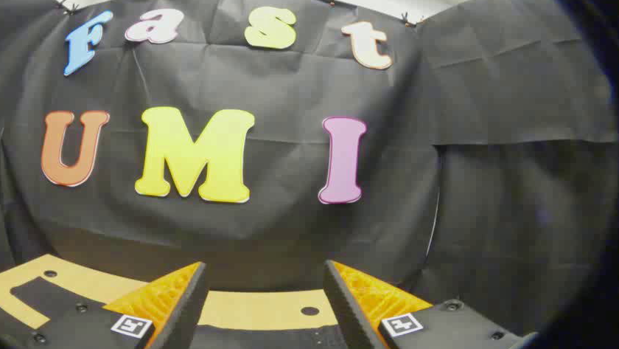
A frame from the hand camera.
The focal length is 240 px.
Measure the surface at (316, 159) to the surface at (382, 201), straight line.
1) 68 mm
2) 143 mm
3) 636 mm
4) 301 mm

4

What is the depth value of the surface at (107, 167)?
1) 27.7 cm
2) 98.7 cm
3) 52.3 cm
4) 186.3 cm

3

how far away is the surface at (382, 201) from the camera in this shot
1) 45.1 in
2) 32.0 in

2

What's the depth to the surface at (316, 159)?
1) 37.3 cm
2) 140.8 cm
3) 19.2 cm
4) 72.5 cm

4

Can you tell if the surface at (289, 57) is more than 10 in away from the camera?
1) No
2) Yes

2

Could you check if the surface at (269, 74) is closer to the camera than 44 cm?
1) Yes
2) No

2

